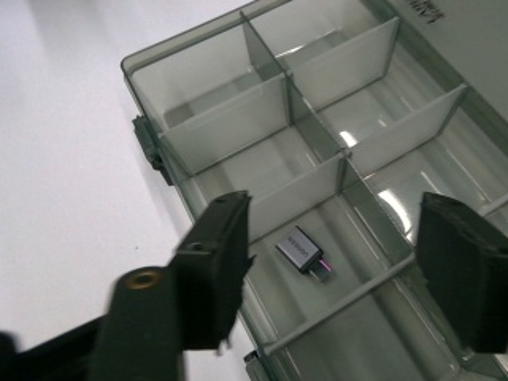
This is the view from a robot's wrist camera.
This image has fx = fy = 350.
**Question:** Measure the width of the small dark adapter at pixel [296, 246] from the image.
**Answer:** My estimate is 0.014 metres.

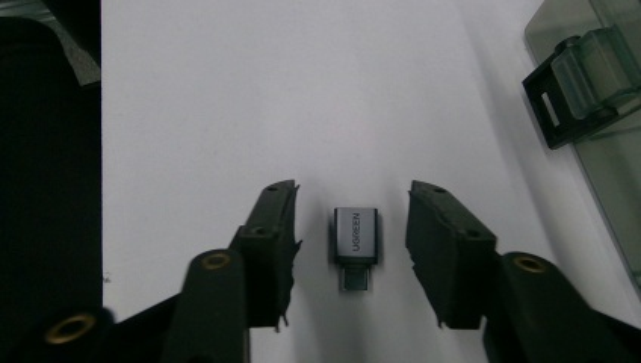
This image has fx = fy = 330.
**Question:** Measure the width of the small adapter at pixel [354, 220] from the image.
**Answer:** My estimate is 0.014 metres.

